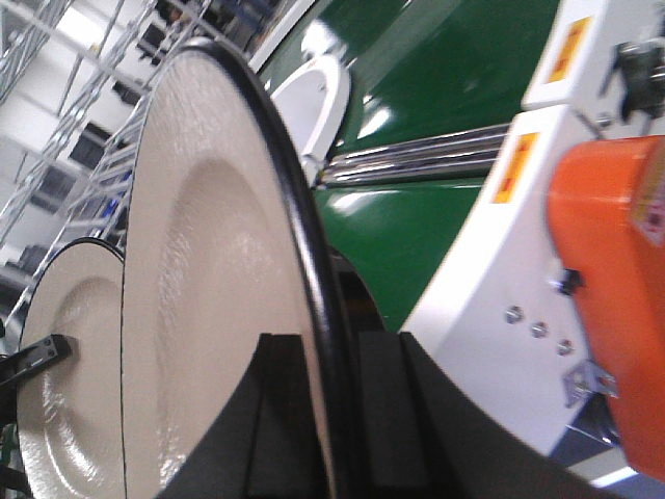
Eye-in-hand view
Q: Report the depth value at the surface at column 554, row 191. Measure in centimeters. Answer in JSON.
A: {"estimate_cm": 46.0}
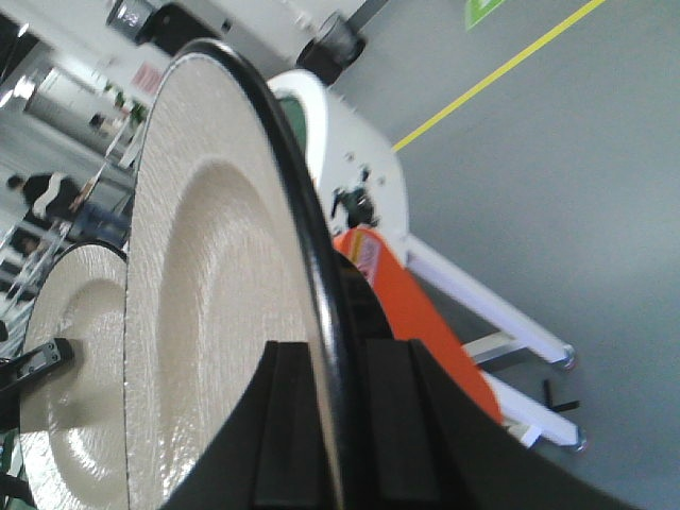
Q: Report the depth value at the surface at column 558, row 113. Measure in centimeters. Answer in JSON.
A: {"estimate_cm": 170.3}
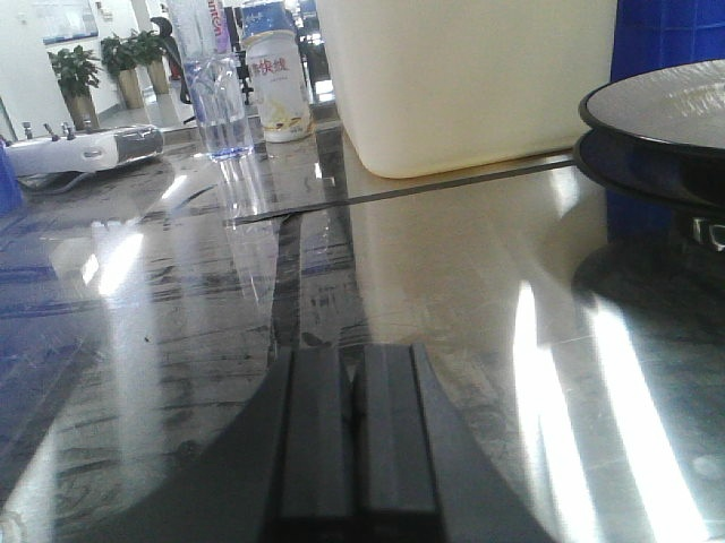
Q: Report the depth value at the surface at column 673, row 42. Measure in centimeters. Answer in JSON.
A: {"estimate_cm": 47.7}
